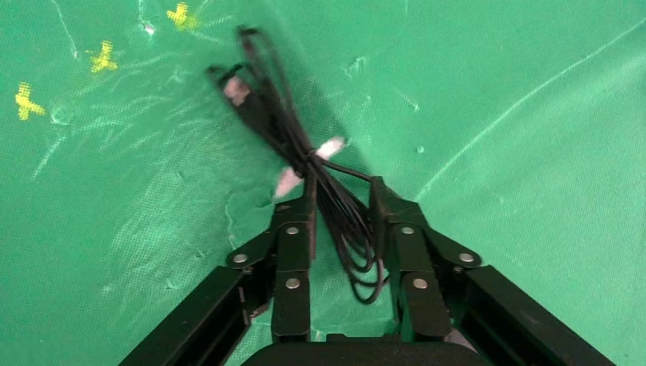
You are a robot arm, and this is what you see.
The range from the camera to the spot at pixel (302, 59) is 19.0 centimeters.
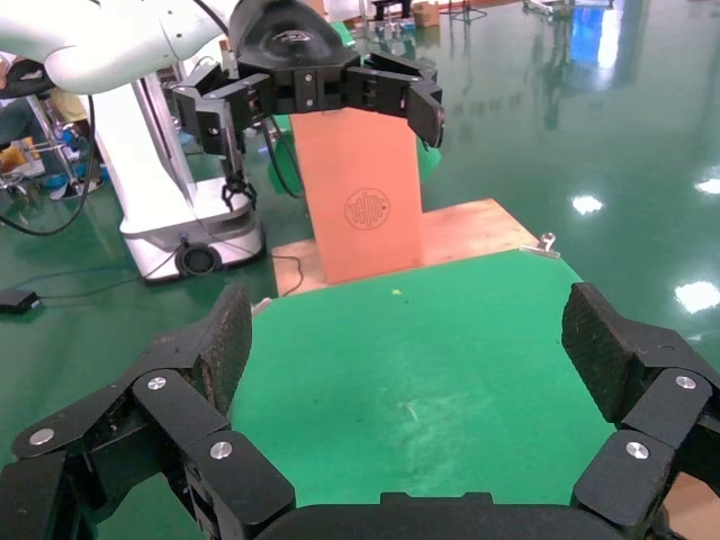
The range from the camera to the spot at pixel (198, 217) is 206.4 centimeters.
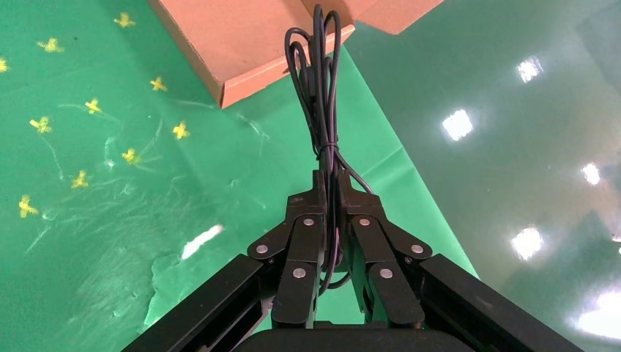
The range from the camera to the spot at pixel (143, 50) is 33.4 centimeters.
